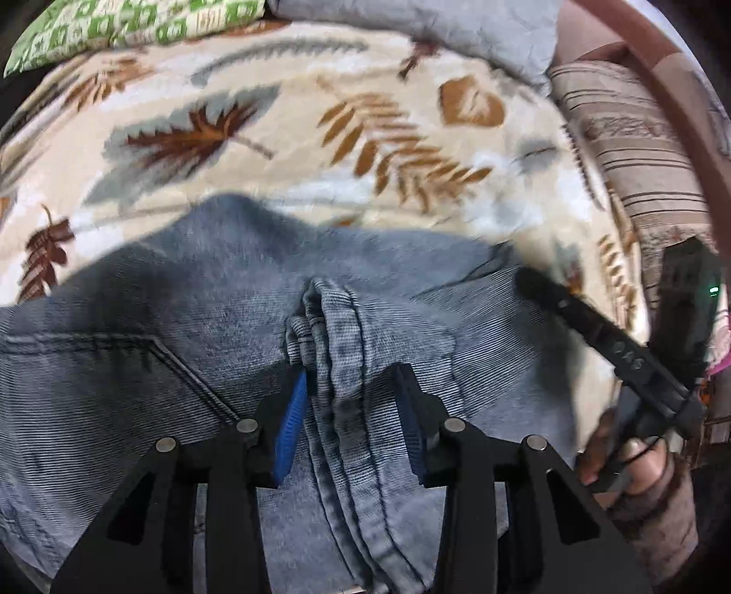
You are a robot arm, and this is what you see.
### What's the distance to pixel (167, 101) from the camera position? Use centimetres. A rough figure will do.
16 cm

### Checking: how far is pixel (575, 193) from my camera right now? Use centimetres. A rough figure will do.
29 cm

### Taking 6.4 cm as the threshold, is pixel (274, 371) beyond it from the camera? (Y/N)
Y

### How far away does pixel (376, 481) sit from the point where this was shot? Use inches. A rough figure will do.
4 in

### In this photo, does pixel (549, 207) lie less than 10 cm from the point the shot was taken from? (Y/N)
N

